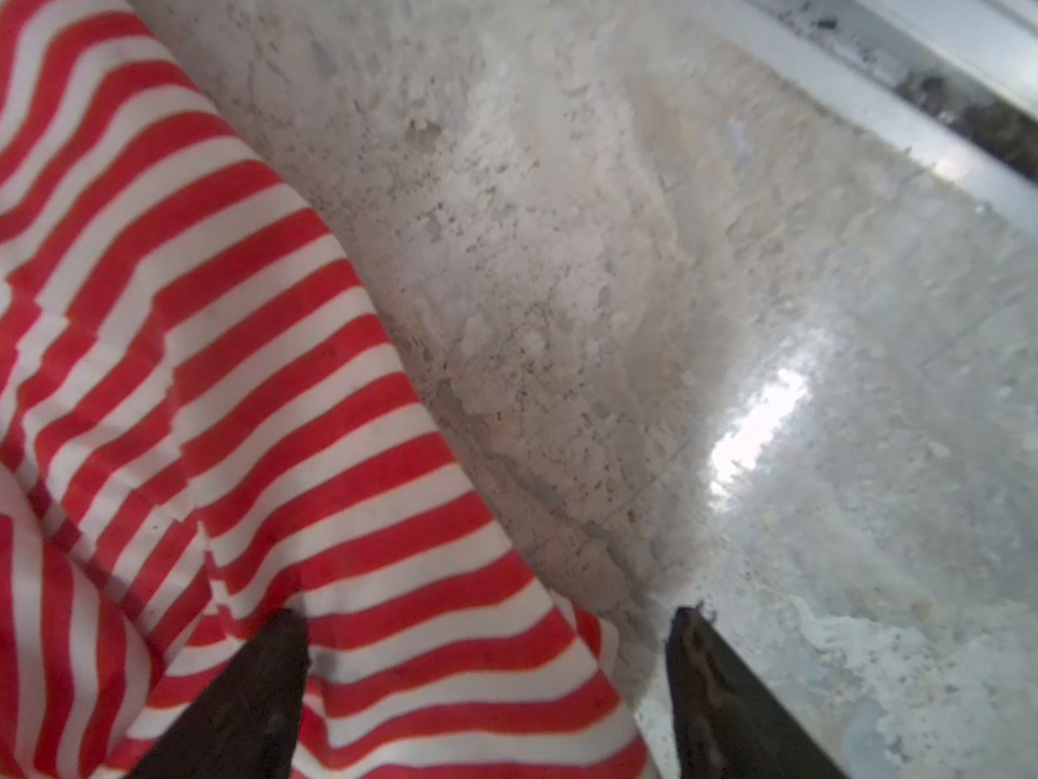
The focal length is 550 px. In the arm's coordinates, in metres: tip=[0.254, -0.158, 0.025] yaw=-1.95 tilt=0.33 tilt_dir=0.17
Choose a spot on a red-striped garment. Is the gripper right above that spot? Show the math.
Red-striped garment: at (58, 309)
Where the gripper would land: (466, 641)
Error right in the picture ≈ -0.065 m
Error up in the picture ≈ 0.054 m
Picture right, in the arm's axes = (cos(yaw), sin(yaw)) = (cos(-1.95), sin(-1.95)) = (-0.370, -0.929)
Picture up, in the arm's axes = (-sin(yaw), cos(yaw)) = (0.929, -0.370)
Move = error right × picture right + error up × picture up = -0.065 × (-0.370, -0.929) + 0.054 × (0.929, -0.370) = (0.074, 0.040) m
Goal = tip + move = (0.254, -0.158) + (0.074, 0.040) = (0.328, -0.118) m
Length of the move = √(0.074² + 0.040²) = 0.084 m
Lined up (within 0.02 m)? 0.084 ≥ 0.02, so no
